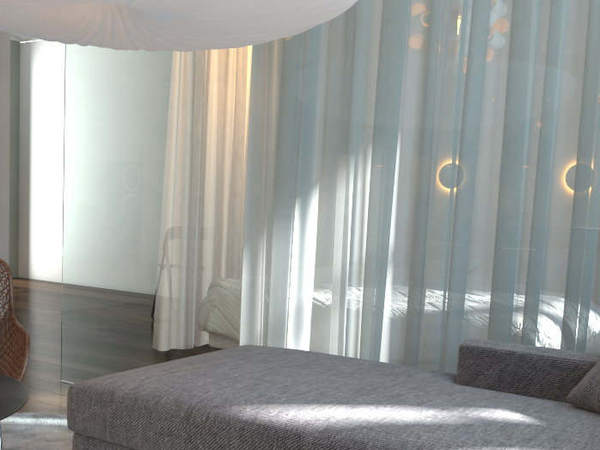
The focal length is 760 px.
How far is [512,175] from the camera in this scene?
2729 millimetres

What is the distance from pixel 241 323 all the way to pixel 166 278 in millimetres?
468

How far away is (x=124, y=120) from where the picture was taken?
368cm

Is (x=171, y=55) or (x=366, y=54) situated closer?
(x=366, y=54)

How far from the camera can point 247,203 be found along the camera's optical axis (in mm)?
3305

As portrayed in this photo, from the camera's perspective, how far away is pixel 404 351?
2.93m

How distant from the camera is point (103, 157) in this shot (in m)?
3.75

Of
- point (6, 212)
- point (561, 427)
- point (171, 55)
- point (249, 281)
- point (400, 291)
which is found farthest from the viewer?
point (6, 212)

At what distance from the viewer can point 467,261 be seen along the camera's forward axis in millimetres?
2806

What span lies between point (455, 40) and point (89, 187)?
1.93 m

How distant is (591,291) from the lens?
8.49 ft

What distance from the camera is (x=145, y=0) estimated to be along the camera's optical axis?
6.21ft

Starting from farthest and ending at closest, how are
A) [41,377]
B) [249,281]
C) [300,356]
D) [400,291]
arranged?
[41,377]
[249,281]
[400,291]
[300,356]

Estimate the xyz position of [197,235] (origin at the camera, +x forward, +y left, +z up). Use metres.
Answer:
(3.45, 0.47, -0.05)

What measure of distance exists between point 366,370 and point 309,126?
1.12 metres

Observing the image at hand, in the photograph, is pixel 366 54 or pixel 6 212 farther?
pixel 6 212

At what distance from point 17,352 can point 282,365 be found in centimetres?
117

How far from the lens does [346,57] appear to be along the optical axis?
3.07 metres

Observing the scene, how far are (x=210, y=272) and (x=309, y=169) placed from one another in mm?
675

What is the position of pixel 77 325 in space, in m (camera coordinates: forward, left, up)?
(3.85, 1.15, -0.52)

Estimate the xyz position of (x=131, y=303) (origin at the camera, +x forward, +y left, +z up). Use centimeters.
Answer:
(366, 82, -38)

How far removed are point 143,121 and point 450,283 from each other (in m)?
1.67

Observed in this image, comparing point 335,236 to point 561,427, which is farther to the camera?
point 335,236
